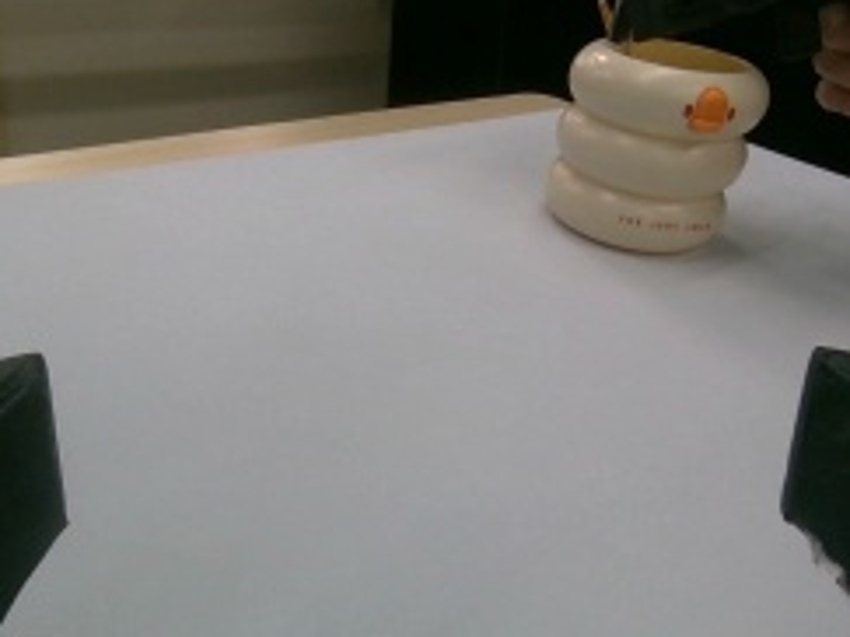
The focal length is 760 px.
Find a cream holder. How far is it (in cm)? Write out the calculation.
Pixel: (659, 120)
Opposite edges: (562, 125), (743, 165)
Size in the image = sqrt((743 - 562)^2 + (165 - 125)^2) = 185 px
Physical size: about 9.5 cm
Distance from the camera = focal length * physical size / size in the image = 760 * 9.5 / 185 = 39.0 cm
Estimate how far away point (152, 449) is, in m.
0.253
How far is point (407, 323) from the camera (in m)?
0.336
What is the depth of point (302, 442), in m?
0.262
